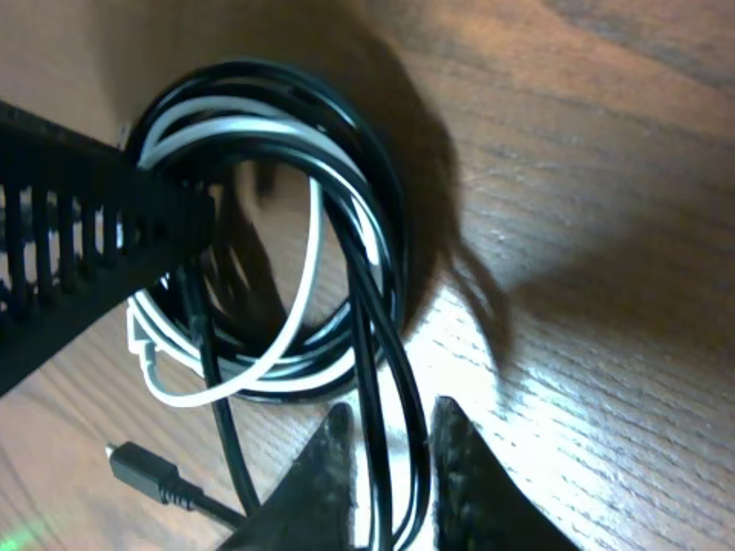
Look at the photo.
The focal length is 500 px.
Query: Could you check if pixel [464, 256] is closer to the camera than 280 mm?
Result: yes
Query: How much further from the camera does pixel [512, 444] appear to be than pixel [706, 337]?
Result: about 24 mm
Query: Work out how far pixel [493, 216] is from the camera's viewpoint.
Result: about 118 mm
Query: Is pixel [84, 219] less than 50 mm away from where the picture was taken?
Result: no
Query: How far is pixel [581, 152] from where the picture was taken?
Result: about 107 mm
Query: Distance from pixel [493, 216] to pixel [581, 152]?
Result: about 24 mm
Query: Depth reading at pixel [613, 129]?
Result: about 103 mm
